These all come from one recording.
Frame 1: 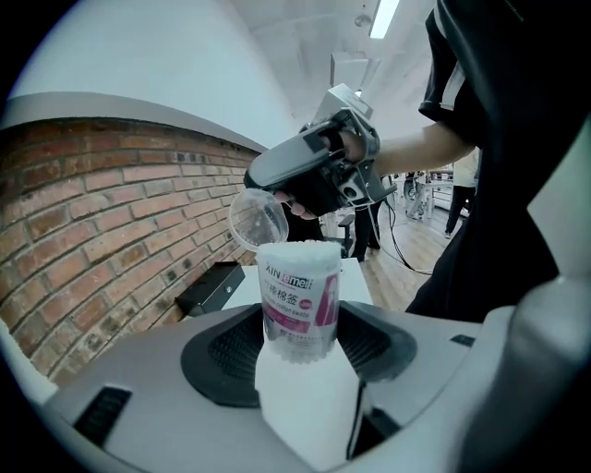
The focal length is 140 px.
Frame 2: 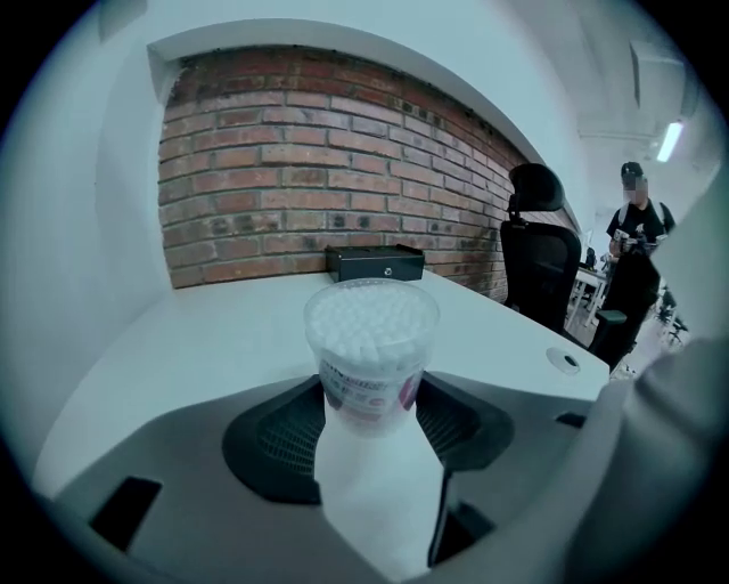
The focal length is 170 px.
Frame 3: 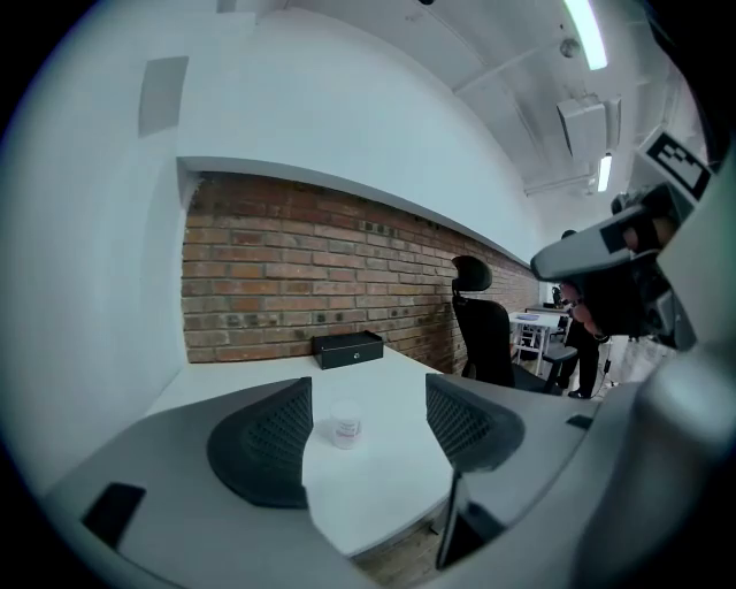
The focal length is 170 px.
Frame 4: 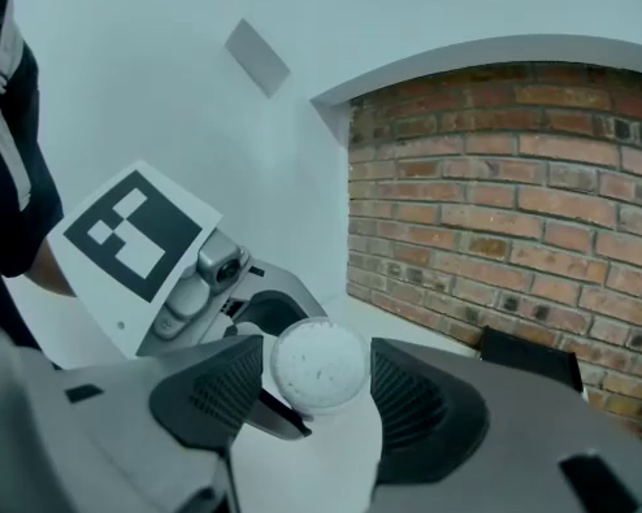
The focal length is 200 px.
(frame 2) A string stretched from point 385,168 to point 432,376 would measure 569 mm.
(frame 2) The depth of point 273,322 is 259 mm.
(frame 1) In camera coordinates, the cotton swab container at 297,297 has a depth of 61 mm.
